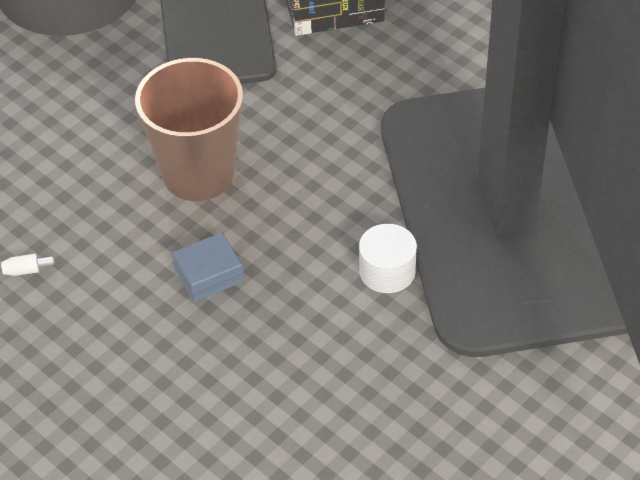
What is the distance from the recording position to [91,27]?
3.912ft

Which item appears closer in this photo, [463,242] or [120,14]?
[463,242]

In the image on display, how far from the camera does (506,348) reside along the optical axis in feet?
3.282

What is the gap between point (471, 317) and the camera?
101.2cm

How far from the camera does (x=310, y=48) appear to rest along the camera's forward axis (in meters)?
1.179

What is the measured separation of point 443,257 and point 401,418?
0.120 meters

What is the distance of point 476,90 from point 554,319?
0.203 meters

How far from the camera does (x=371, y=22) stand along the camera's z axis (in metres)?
1.192

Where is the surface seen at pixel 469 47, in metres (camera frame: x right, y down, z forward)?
(0.109, -0.141, 1.176)

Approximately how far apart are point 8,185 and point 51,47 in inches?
5.29

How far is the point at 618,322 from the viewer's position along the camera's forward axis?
1.008 meters

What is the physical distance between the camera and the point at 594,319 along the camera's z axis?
3.312 feet

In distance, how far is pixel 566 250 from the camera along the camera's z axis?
1.044 metres

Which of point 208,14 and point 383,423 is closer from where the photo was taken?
point 383,423

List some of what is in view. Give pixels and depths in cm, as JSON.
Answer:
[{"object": "plug", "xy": [25, 264], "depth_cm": 104.5}, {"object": "block", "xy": [208, 267], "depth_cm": 103.0}]

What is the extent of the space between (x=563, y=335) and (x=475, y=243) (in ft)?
0.293

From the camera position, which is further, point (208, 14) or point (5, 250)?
point (208, 14)

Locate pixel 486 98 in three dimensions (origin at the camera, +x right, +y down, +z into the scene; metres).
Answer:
(0.105, -0.089, 1.017)
